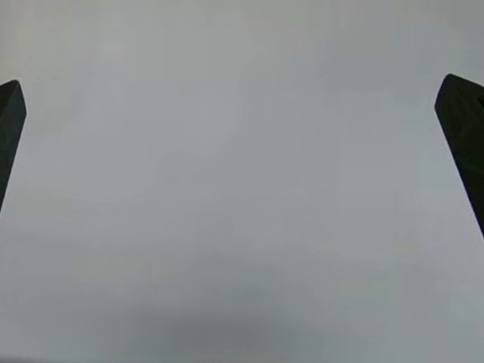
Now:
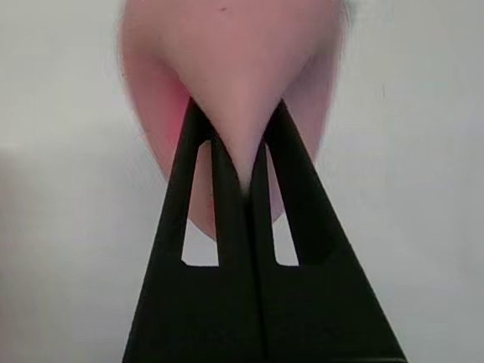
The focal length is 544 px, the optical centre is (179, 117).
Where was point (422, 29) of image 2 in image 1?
out of view
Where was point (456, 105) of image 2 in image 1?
out of view
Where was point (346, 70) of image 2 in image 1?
out of view
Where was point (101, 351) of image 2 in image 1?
out of view
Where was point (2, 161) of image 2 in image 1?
out of view
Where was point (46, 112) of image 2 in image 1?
out of view
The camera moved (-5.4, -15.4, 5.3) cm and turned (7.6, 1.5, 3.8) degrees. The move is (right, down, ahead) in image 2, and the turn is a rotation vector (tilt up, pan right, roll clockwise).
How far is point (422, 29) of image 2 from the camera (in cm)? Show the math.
Same point in image 1: out of view, so can't triangulate
Depth by eye ≈ 30.6 cm
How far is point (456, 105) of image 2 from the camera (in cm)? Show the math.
Same point in image 1: out of view, so can't triangulate
Depth by eye ≈ 29.6 cm
